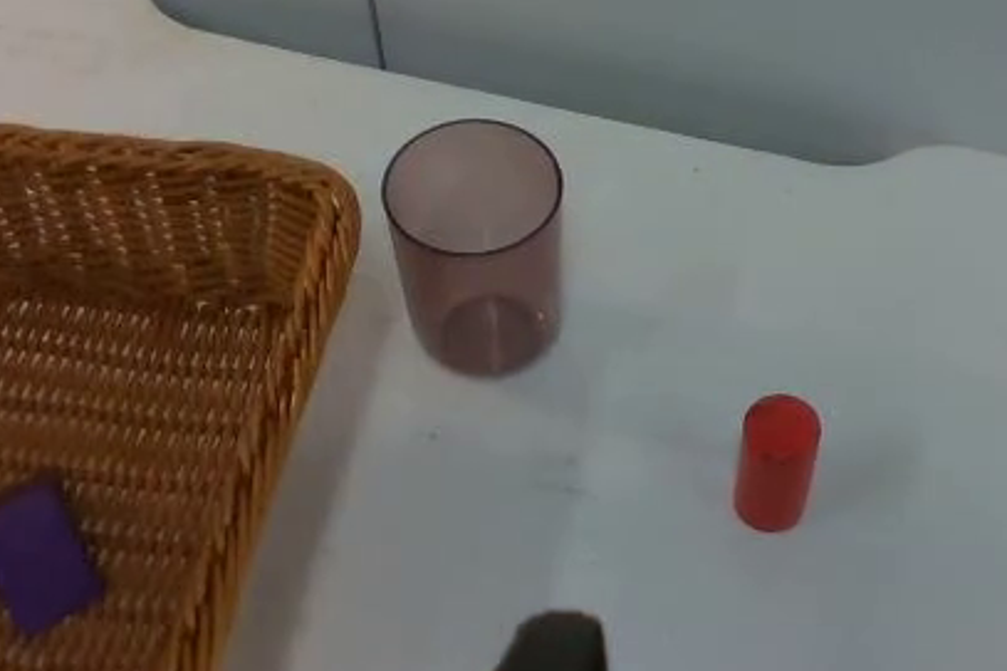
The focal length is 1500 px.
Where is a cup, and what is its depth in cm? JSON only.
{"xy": [471, 191], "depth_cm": 62.3}
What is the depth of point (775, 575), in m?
0.597
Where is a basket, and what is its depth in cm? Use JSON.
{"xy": [115, 305], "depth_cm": 64.5}
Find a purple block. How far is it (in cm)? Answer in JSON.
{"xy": [21, 533], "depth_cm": 56.3}
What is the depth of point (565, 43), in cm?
76.0
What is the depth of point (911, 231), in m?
0.711
